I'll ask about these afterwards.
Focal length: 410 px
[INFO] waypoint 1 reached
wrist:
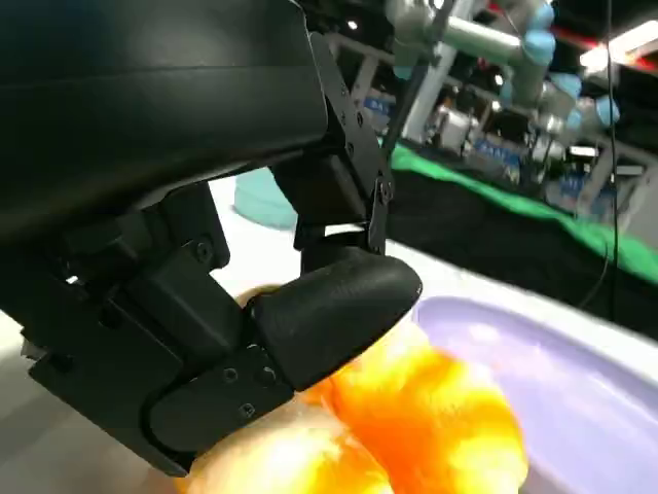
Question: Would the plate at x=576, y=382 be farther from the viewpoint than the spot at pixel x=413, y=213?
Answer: no

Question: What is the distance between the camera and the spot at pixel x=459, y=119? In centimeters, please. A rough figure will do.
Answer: ~334 centimeters

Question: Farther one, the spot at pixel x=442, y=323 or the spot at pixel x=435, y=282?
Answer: the spot at pixel x=435, y=282

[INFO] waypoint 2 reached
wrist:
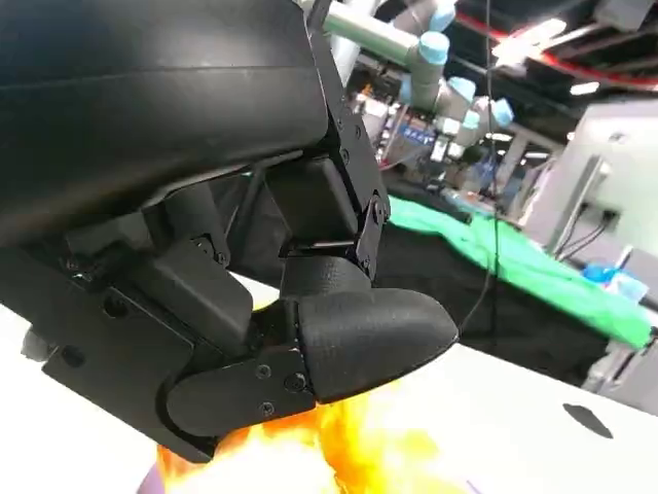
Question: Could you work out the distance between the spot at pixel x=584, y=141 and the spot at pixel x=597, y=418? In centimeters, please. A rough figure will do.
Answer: ~126 centimeters

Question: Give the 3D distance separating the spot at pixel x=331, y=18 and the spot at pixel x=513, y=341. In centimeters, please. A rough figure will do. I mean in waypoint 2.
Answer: ~99 centimeters

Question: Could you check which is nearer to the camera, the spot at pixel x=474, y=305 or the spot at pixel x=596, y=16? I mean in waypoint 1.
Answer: the spot at pixel x=474, y=305

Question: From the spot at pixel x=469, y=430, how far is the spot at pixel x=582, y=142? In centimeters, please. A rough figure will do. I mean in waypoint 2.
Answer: ~144 centimeters

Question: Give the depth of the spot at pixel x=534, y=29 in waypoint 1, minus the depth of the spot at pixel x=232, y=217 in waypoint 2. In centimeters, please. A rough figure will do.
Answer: 79 centimeters

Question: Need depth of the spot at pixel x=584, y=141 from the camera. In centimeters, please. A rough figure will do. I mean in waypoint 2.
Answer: ~143 centimeters

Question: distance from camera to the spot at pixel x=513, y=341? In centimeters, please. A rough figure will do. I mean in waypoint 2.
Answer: ~76 centimeters

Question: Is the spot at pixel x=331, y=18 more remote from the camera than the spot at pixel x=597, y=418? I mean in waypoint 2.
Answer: yes

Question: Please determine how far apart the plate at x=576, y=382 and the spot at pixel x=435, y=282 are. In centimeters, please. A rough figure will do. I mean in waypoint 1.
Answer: ~17 centimeters

